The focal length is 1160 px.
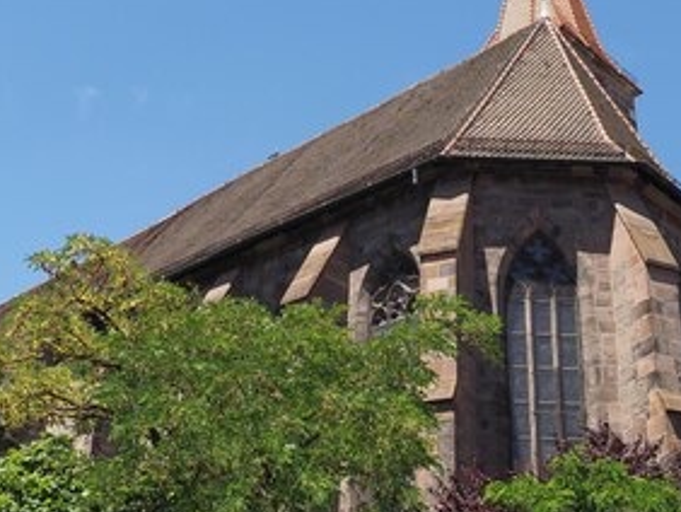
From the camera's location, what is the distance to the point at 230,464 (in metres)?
11.2

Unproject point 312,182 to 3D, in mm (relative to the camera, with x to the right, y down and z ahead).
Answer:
(-561, -1516, 23860)

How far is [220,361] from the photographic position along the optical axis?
11.9 metres

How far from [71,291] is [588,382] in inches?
306

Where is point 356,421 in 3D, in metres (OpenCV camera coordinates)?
(0.16, 1.66, 11.67)

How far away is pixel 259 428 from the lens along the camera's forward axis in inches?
446

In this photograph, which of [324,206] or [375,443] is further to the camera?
[324,206]

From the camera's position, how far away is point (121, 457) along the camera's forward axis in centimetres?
1203

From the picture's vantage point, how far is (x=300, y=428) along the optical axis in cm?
1143

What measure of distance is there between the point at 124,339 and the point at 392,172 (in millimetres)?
7827

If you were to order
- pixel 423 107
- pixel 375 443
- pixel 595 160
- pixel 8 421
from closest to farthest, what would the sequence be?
pixel 375 443 → pixel 8 421 → pixel 595 160 → pixel 423 107

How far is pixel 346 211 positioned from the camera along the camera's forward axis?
67.8 ft

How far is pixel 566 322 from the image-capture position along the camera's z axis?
18.2 m

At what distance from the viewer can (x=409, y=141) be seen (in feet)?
71.9

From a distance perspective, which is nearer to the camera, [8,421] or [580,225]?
[8,421]

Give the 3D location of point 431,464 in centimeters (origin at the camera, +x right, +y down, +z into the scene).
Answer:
(96, 220, 1221)

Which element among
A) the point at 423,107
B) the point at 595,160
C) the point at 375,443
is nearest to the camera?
the point at 375,443

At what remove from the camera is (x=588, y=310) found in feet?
59.3

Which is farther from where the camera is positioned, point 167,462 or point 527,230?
point 527,230

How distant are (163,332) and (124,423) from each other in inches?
57.5

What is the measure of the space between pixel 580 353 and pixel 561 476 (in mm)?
5470

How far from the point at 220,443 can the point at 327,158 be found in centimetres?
1502

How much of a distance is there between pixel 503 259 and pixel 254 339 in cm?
734
